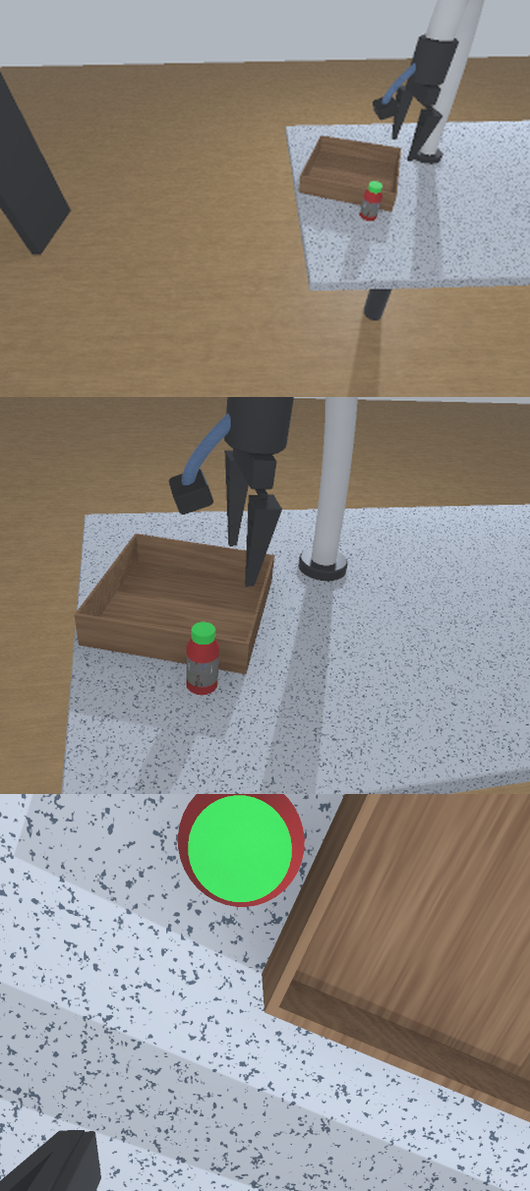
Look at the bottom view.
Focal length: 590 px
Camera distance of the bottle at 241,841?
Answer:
17.1 centimeters.
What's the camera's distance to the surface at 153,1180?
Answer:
31.6 centimeters.
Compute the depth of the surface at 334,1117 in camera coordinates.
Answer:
30.7 centimeters.
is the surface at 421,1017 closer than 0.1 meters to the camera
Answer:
No.
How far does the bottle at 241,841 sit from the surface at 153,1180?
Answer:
21.2 centimeters.
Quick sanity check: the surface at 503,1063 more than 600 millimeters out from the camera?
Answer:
No.
